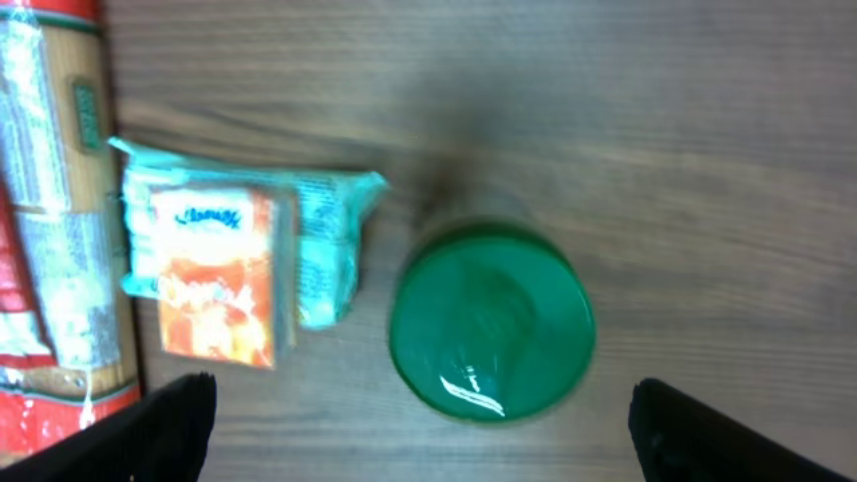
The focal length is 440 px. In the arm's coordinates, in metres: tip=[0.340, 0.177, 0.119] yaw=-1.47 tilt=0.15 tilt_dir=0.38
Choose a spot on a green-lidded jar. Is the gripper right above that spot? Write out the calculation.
Green-lidded jar: at (492, 323)
Going straight down, the gripper lands at: (430, 315)
Gap right in the picture ≈ 0.019 m
Gap up in the picture ≈ -0.002 m
Picture right, in the arm's axes = (cos(yaw), sin(yaw)) = (cos(-1.47), sin(-1.47)) = (0.101, -0.995)
Picture up, in the arm's axes = (-sin(yaw), cos(yaw)) = (0.995, 0.101)
Move = gap right · picture right + gap up · picture up = 0.019 · (0.101, -0.995) + (-0.002) · (0.995, 0.101) = (0.000, -0.019) m
New position = tip + move = (0.340, 0.177) + (0.000, -0.019) = (0.340, 0.158) m
Length of the move = √(0.000² + (-0.019)²) = 0.019 m
Lined up (within 0.02 m)? 0.019 < 0.02, so yes
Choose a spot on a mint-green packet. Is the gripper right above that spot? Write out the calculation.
Mint-green packet: at (338, 193)
Going straight down, the gripper lands at: (430, 315)
Gap right in the picture ≈ -0.043 m
Gap up in the picture ≈ 0.025 m
Picture right, in the arm's axes = (cos(yaw), sin(yaw)) = (cos(-1.47), sin(-1.47)) = (0.101, -0.995)
Picture up, in the arm's axes = (-sin(yaw), cos(yaw)) = (0.995, 0.101)
Move = gap right · picture right + gap up · picture up = -0.043 · (0.101, -0.995) + 0.025 · (0.995, 0.101) = (0.021, 0.045) m
New position = tip + move = (0.340, 0.177) + (0.021, 0.045) = (0.361, 0.222) m
Length of the move = √(0.021² + 0.045²) = 0.050 m
Lined up (within 0.02 m)? 0.050 ≥ 0.02, so no
